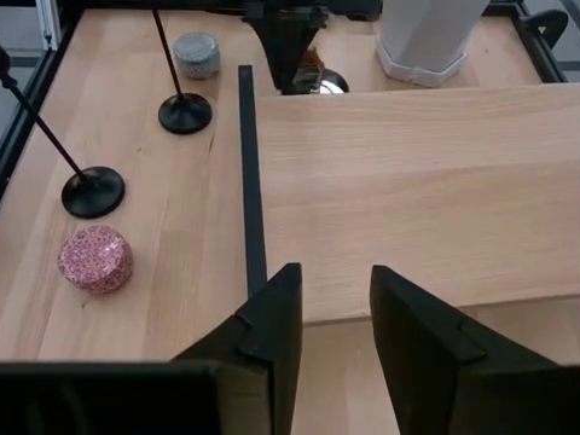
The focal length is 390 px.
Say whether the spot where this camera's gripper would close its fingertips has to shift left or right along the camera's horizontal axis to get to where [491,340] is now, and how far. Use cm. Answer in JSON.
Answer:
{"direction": "right", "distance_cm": 1.9}

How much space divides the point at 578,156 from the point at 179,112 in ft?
1.418

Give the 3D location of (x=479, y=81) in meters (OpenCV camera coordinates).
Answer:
(0.271, -0.195, 0.546)

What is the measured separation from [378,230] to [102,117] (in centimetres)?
41.3

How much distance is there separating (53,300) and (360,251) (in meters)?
0.313

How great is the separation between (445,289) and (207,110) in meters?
0.384

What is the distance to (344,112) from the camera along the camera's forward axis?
1.067 ft

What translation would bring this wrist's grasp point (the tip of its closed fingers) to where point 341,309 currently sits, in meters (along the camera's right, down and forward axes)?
(0.017, 0.038, 0.131)

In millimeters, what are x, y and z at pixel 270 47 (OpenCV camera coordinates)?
(-21, -180, 413)

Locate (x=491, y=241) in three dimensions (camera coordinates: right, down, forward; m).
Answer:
(0.139, 0.016, 0.264)

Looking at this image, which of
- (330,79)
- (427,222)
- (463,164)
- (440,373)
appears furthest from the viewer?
(330,79)

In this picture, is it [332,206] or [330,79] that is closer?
[332,206]

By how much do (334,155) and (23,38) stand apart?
1.867 feet

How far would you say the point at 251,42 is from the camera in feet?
1.946

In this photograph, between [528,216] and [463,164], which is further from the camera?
[463,164]

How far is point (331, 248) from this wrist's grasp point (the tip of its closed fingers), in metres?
0.153

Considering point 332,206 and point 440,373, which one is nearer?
point 440,373

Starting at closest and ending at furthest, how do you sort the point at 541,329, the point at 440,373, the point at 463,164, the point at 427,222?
1. the point at 440,373
2. the point at 427,222
3. the point at 463,164
4. the point at 541,329

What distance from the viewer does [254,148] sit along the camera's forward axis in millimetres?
264

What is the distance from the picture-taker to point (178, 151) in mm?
486

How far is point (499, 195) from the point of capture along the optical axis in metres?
0.281

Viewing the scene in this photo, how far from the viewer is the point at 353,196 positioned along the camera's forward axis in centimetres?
28.3

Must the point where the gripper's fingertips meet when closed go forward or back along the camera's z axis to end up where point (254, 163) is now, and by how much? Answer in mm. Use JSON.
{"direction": "forward", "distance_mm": 149}

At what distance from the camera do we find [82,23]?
611mm

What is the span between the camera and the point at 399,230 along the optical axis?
0.268 metres

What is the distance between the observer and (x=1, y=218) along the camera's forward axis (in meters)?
0.438

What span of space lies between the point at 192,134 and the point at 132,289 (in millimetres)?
208
